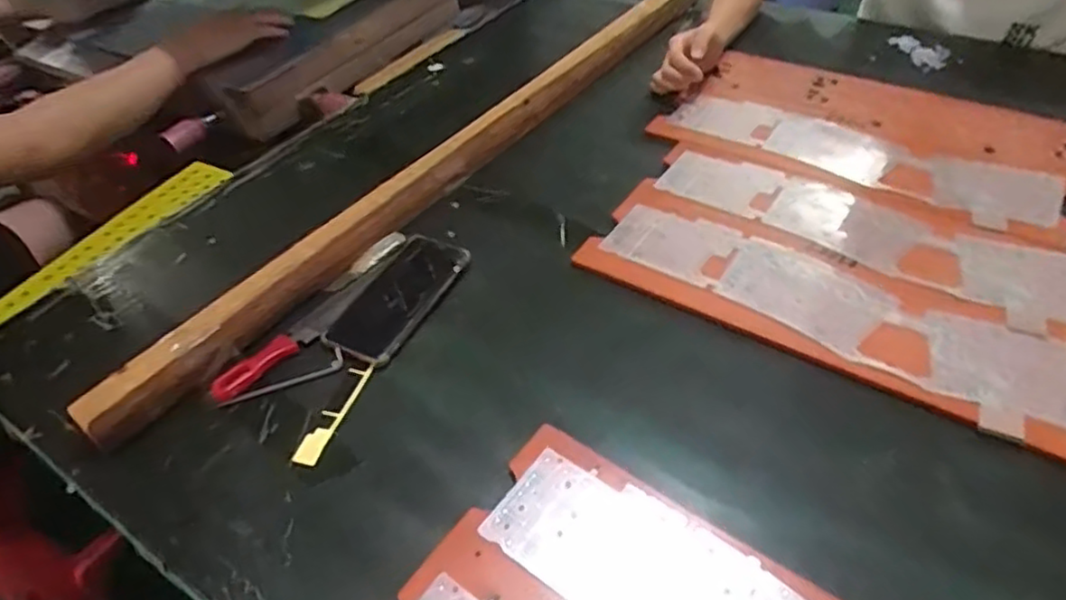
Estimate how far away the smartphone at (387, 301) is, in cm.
69.2
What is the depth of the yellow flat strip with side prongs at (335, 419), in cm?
60.1
